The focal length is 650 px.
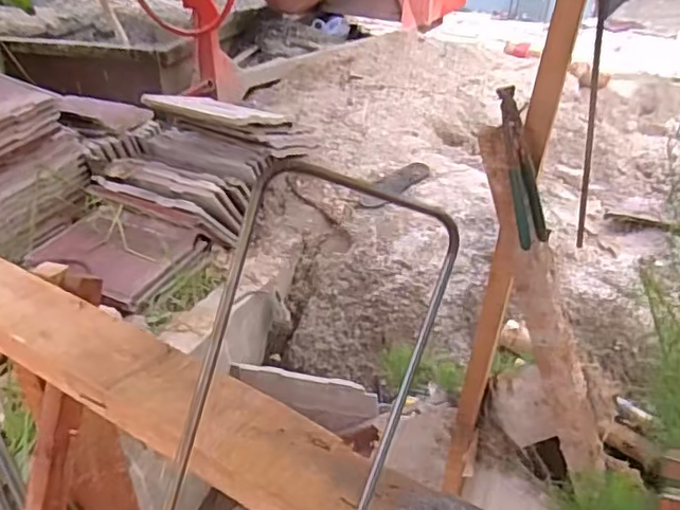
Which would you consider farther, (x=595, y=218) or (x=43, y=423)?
(x=595, y=218)

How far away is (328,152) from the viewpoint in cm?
205.5

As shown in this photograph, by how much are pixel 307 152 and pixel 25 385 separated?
3.687ft

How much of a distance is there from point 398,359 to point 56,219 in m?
1.05

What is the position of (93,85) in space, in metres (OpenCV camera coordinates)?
(-0.897, -0.619, 2.350)

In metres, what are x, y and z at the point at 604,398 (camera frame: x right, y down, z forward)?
(0.430, 0.233, 1.049)

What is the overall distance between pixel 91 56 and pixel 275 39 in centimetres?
72.7

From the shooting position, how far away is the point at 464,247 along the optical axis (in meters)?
1.68

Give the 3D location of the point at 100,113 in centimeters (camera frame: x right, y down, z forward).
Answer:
(-70.7, -41.7, 190.2)

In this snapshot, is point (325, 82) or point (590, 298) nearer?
point (590, 298)

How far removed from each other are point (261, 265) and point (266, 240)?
8.8cm

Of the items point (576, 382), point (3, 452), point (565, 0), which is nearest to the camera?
point (565, 0)

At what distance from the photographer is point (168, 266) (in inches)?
66.47

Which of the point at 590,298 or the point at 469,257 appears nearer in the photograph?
the point at 590,298

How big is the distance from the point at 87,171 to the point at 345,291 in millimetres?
833

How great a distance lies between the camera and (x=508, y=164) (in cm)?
86.1

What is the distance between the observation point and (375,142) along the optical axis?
7.020 feet

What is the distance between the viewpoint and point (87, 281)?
3.513 ft

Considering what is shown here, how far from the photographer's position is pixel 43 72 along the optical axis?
2386mm

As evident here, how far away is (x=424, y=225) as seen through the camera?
5.913ft

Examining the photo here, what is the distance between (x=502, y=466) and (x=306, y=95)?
158.1 cm

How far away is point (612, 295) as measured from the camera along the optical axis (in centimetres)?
149.1

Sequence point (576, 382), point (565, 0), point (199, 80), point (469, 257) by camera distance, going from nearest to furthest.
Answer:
point (565, 0) < point (576, 382) < point (469, 257) < point (199, 80)
